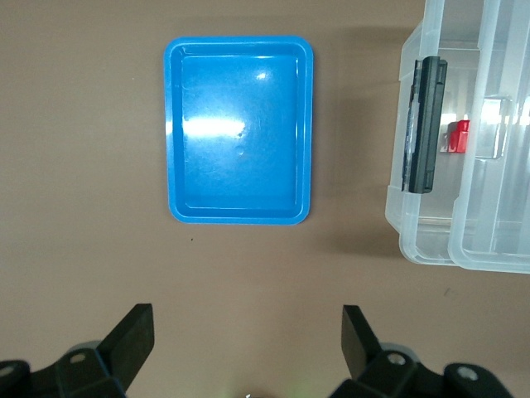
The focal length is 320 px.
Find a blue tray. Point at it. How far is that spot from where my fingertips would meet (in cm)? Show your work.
Where the fingertips would meet: at (247, 324), depth ≈ 16.4 cm
Blue tray: at (240, 91), depth ≈ 59.5 cm
Ahead = object depth − fingertip depth = 59.5 − 16.4 = 43.1 cm
Right of the fingertips ≈ -4.0 cm
Down from the fingertips ≈ -26.8 cm
Distance = √(ahead² + right² + down²) = √(43.1² + (-4.0)² + (-26.8)²) = 50.9 cm
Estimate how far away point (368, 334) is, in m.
0.12
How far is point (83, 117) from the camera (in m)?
0.61
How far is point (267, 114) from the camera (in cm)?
59.9
